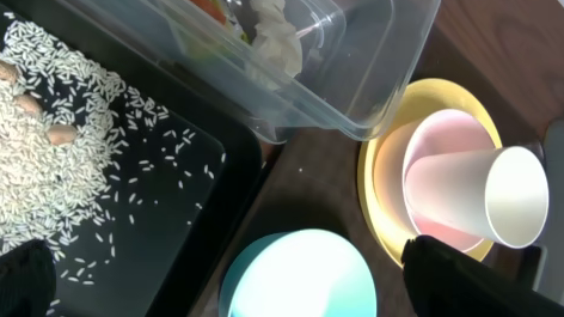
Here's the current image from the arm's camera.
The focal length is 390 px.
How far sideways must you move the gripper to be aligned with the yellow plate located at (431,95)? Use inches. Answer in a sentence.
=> The horizontal offset in the image from the tool tip to the yellow plate located at (431,95) is 7.7 in to the right.
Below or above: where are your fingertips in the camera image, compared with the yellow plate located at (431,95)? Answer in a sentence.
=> The fingertips appear below the yellow plate located at (431,95) in the camera image.
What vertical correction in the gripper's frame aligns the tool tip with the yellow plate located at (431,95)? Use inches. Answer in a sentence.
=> For the arm to point straight at the yellow plate located at (431,95), its up/down shift in gripper coordinates is 2.6 in down.
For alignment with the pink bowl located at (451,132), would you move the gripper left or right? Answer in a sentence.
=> Relative to my fingers, the pink bowl located at (451,132) is on my right.
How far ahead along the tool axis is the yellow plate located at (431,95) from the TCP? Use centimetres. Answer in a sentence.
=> In the gripper's forward direction, the gap from the tips to the yellow plate located at (431,95) measures 27.2 cm.
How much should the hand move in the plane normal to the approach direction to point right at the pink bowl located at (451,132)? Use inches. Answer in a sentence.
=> To center the pink bowl located at (451,132) on the tool axis, the gripper moves 7.8 in to the right and 3.4 in down.
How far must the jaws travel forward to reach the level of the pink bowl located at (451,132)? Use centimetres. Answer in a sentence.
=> In the pointing direction, the distance still to close between the jaws and the pink bowl located at (451,132) is 23.2 cm.
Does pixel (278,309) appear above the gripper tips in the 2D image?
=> No.
